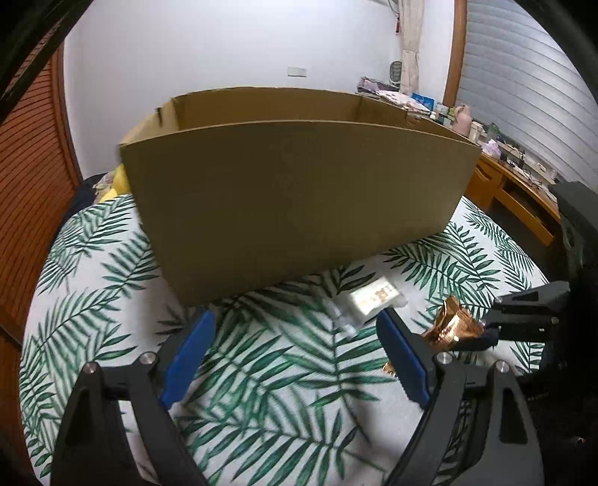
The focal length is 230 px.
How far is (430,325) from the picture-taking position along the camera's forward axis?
15.8cm

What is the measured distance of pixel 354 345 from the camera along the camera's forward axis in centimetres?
14.6

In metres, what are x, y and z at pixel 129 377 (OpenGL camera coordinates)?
(-0.058, -0.045, -0.054)

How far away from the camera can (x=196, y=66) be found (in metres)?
1.195

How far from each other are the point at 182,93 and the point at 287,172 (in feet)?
6.139

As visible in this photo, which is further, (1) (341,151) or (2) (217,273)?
(2) (217,273)

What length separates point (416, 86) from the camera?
1.462 metres

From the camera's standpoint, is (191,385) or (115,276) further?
(115,276)

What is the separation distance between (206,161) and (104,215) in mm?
262

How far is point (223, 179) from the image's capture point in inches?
3.90

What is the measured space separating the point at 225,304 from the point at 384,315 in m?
0.112

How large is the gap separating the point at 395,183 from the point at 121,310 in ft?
0.769

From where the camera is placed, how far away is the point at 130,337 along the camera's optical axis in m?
0.127

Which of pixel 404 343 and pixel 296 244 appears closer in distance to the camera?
pixel 404 343

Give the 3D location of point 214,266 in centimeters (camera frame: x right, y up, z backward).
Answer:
(-5.2, -1.1, -13.7)

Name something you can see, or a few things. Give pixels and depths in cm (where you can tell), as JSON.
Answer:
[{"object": "cluttered wooden desk", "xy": [516, 187]}, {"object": "foil packet", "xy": [452, 327], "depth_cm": 11.3}, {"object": "white bar", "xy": [374, 297], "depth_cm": 15.9}, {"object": "cloth", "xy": [262, 393], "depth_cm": 11.8}]

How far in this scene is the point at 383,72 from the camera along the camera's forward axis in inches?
67.72

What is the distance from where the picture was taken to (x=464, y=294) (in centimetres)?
18.4
